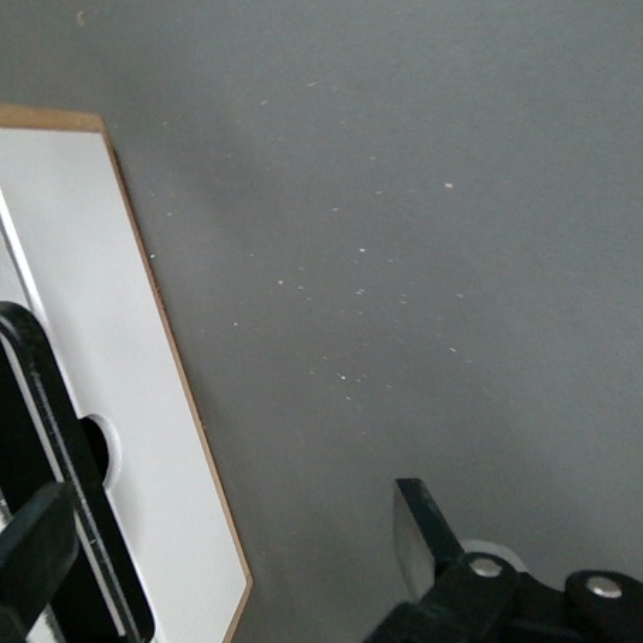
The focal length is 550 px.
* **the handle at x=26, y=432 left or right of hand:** Left
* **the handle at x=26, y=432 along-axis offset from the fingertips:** 6 cm
